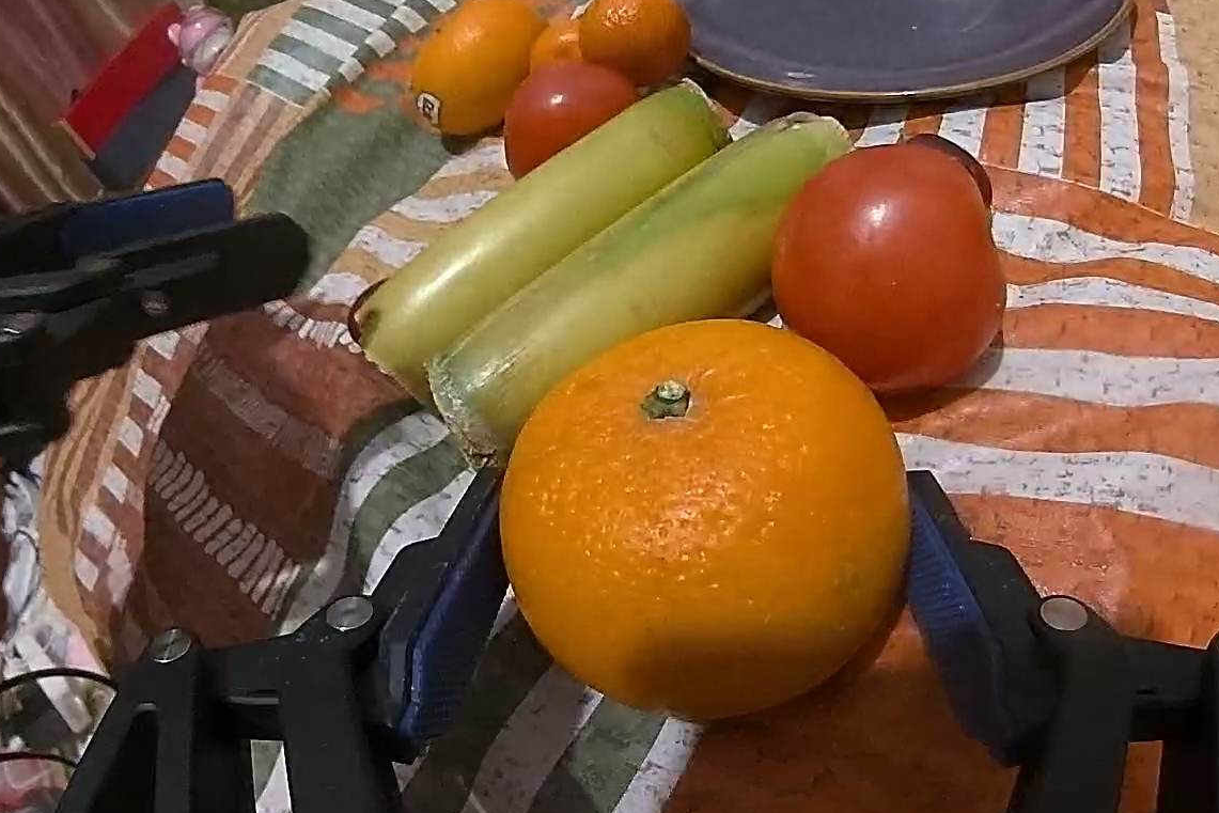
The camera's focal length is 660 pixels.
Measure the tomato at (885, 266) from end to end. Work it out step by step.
Physical size ≈ 4.9 cm
Endpoints: (868, 148), (904, 393)
Size in the image = sqrt((904 - 868)^2 + (393 - 148)^2) = 248 px
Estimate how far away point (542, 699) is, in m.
0.102
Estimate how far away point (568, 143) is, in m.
0.184
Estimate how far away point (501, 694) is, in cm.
10.2
